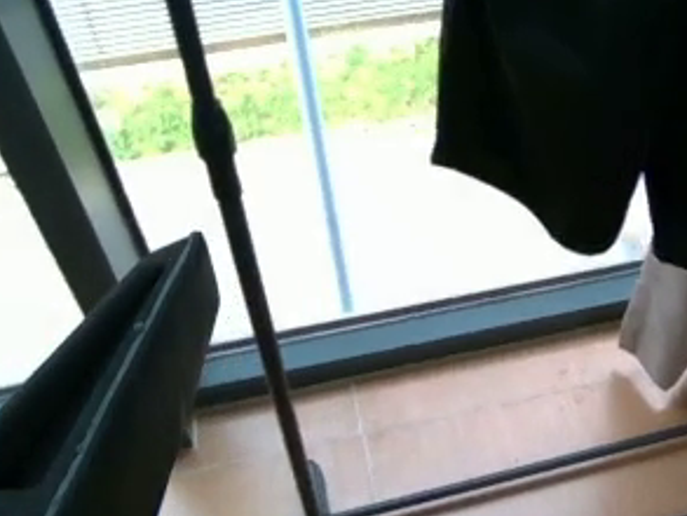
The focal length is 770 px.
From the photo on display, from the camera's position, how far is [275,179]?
4.601 ft

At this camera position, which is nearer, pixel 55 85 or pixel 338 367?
pixel 55 85

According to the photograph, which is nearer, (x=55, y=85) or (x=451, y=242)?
(x=55, y=85)

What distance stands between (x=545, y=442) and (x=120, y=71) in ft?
3.085

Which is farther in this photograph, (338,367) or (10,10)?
(338,367)

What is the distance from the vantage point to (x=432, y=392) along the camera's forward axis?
4.767 ft

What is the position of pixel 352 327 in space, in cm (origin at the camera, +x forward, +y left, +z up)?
(155.8, -2.5, -14.1)

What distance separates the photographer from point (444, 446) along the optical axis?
1.356 m

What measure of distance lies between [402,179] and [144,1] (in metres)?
0.524

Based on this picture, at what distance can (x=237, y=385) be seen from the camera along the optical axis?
1.491m

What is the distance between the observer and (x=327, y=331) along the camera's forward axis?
1559 mm

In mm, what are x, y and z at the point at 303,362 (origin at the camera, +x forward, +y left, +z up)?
(1499, 71, -203)

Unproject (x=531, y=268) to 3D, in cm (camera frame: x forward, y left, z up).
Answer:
(158.5, -40.0, -2.2)

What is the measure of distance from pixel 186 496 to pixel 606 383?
79.6cm

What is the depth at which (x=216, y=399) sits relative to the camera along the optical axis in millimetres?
1502

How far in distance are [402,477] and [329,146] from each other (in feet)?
1.949

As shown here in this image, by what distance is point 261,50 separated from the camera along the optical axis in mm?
1240

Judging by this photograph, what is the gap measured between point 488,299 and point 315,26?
664 millimetres

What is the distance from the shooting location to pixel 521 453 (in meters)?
1.325

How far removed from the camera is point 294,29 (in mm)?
1212

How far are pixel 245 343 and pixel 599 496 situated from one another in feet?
2.411
